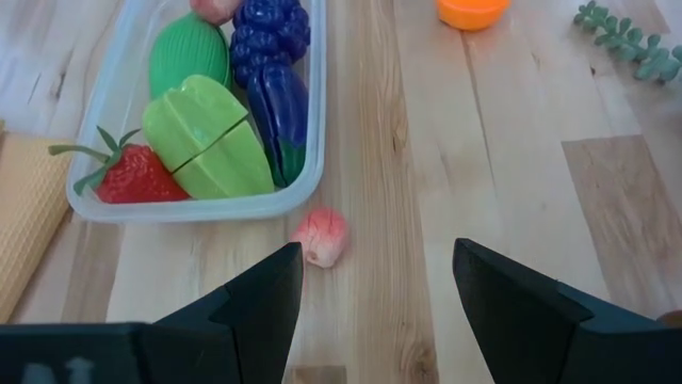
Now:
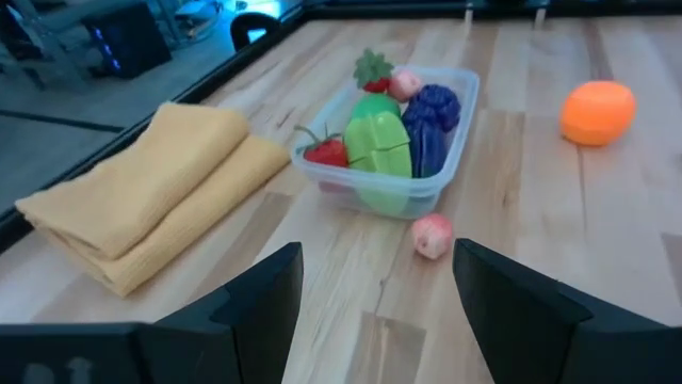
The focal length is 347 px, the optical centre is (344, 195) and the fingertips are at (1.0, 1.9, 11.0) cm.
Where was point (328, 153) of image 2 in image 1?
[129, 179]
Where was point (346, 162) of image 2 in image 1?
[167, 174]
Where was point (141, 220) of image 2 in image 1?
out of view
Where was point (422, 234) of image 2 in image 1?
[308, 248]
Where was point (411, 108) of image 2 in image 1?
[239, 36]
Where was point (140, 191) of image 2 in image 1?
out of view
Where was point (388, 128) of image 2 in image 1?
[208, 102]
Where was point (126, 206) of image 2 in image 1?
out of view
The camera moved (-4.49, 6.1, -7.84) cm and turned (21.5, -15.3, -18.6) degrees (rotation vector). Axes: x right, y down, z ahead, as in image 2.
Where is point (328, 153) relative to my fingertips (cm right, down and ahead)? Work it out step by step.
Same point in image 1: (129, 179)
Lens distortion: small
Corrected for the turn = (129, 179) rotated by (-21.5, 15.3, 18.6) degrees = (232, 257)
Disparity in y = 257 − 153 = 104 px
Pixels from centre = 257 − 195 = 62 px
Depth = (focal length × move down − pixels from centre × move ahead) ÷ disparity = (347 × 6.1 − 62 × (-7.84)) ÷ 104 = (2116.7 − (-486.08)) ÷ 104 = 2602.78 ÷ 104 = 25.0 cm
Right of the camera = (x − centre x) × depth ÷ focal length = (328 − 344) × 25.0 ÷ 347 = -1.2 cm
Down from the camera = (y − centre y) × depth ÷ focal length = (153 − 195) × 25.0 ÷ 347 = -3.0 cm
From the fingertips = (right, down, depth) − fingertips = (-1.2, -3.0, 25.0) − (1.0, 1.9, 11.0) = (-2.2, -4.9, 14.0) cm
Between the fingers? no
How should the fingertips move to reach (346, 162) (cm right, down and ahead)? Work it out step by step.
Same point in image 1: (167, 174)
Lens distortion: small
Corrected for the turn = (167, 174) rotated by (-21.5, 15.3, 18.6) degrees = (263, 264)
Disparity in y = 264 − 162 = 102 px
Pixels from centre = 264 − 195 = 69 px
Depth = (focal length × move down − pixels from centre × move ahead) ÷ disparity = (347 × 6.1 − 69 × (-7.84)) ÷ 102 = (2116.7 − (-540.96)) ÷ 102 = 2657.66 ÷ 102 = 26.1 cm
Right of the camera = (x − centre x) × depth ÷ focal length = (346 − 344) × 26.1 ÷ 347 = 0.2 cm
Down from the camera = (y − centre y) × depth ÷ focal length = (162 − 195) × 26.1 ÷ 347 = -2.5 cm
From the fingertips = (right, down, depth) − fingertips = (0.2, -2.5, 26.1) − (1.0, 1.9, 11.0) = (-0.8, -4.4, 15.1) cm
Between the fingers? no
